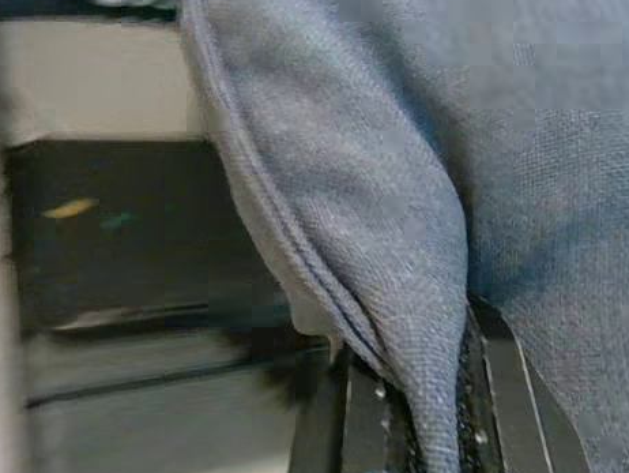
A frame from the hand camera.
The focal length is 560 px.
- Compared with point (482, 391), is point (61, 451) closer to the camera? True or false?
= False
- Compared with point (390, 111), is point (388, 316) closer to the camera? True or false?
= True
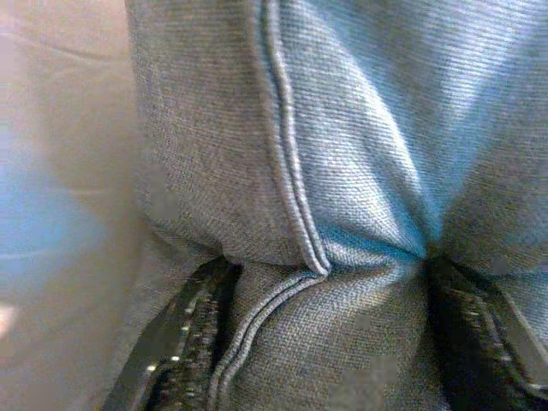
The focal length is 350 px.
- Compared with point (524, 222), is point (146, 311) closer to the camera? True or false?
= False
